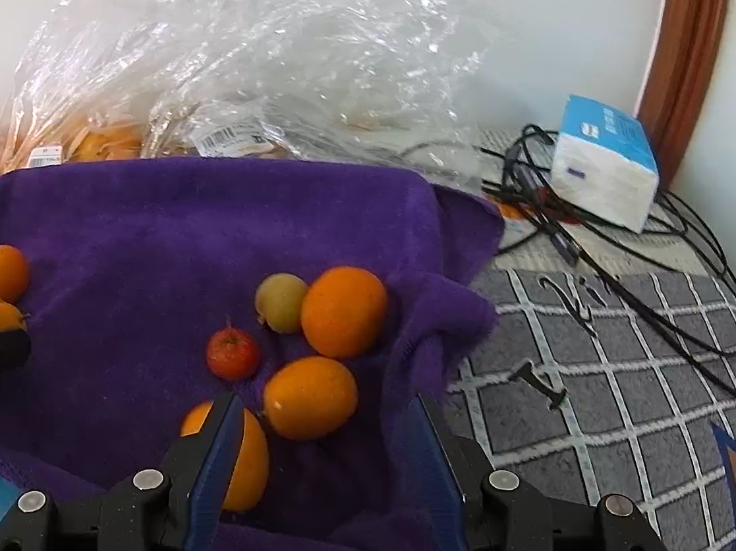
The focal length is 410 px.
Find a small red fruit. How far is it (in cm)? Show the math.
Pixel: (234, 353)
Opposite edges: (205, 355), (261, 355)
Span in the image = 261 - 205 = 56 px
Physical span: about 2.4 cm
Distance from the camera = focal length * physical span / span in the image = 410 * 2.4 / 56 = 17.6 cm
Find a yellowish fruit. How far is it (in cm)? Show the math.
Pixel: (280, 302)
Opposite edges: (274, 331), (285, 273)
Span in the image = sqrt((285 - 274)^2 + (331 - 273)^2) = 59 px
Physical span: about 2.7 cm
Distance from the camera = focal length * physical span / span in the image = 410 * 2.7 / 59 = 18.8 cm
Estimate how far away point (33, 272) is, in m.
0.22
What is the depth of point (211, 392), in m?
0.17
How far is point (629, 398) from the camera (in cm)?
16.2
